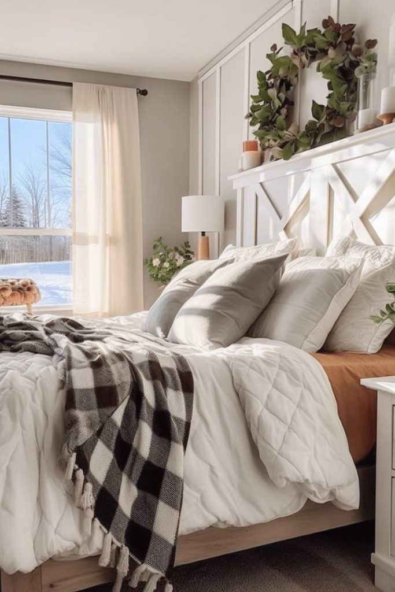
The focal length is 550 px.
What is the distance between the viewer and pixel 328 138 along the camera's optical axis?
292 centimetres

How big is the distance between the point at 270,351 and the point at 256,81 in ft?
8.67

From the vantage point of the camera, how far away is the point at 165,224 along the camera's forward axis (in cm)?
501

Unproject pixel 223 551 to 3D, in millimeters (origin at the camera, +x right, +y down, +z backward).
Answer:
(78, 764, -1638)

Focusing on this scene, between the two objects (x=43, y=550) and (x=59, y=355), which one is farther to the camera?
(x=59, y=355)

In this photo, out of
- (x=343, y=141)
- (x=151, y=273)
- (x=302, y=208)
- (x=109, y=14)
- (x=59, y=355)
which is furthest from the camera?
(x=151, y=273)

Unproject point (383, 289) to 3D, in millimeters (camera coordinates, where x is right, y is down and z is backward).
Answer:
(702, -25, -2062)

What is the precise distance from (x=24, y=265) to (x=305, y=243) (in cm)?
272

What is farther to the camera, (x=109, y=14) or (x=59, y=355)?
(x=109, y=14)

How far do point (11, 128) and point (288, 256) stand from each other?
3.30 meters

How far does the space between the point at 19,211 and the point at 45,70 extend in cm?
119

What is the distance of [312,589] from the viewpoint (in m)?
1.70

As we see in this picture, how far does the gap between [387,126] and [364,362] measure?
1.08 metres

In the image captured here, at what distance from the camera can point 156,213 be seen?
16.3 feet

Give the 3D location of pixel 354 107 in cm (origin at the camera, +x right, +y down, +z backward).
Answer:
(79, -95, -275)

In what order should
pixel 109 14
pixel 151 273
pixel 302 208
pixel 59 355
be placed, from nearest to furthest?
1. pixel 59 355
2. pixel 302 208
3. pixel 109 14
4. pixel 151 273

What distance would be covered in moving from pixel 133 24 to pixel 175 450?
331 cm

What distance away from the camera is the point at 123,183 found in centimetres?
473

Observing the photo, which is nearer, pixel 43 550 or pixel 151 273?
pixel 43 550

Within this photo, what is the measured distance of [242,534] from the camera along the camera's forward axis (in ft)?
5.47

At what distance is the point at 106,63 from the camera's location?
179 inches

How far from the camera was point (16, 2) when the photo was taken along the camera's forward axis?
136 inches

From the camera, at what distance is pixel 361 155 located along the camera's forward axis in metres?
2.55
